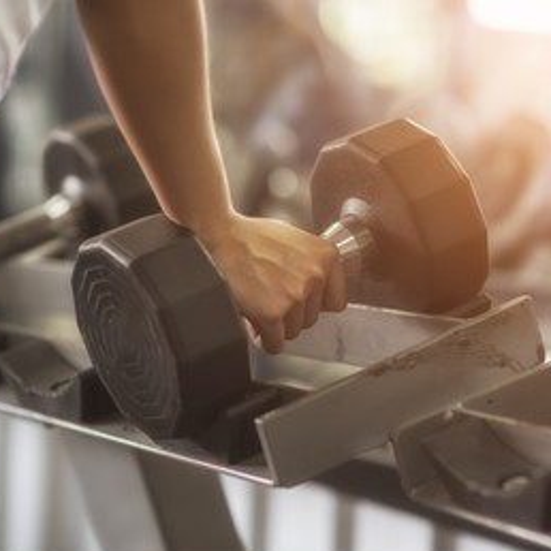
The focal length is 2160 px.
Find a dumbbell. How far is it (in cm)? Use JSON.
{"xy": [197, 317], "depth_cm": 148.5}
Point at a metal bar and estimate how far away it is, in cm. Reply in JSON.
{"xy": [398, 394], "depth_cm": 153.0}
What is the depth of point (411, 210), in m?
1.592
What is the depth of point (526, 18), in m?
2.258
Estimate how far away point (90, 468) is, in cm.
184.8
